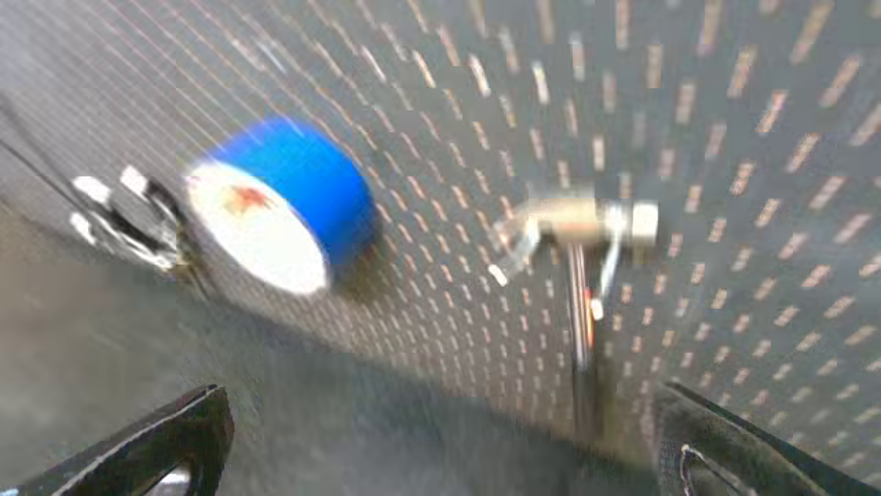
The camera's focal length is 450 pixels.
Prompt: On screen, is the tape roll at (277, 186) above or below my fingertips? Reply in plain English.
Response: The tape roll at (277, 186) appears above the fingertips in the shot.

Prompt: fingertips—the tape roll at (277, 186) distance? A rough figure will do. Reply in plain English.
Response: The gap from the gripper tips to the tape roll at (277, 186) is around 160 mm.

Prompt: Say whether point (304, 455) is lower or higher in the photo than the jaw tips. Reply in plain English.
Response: In the photo, point (304, 455) appears lower than the jaw tips.

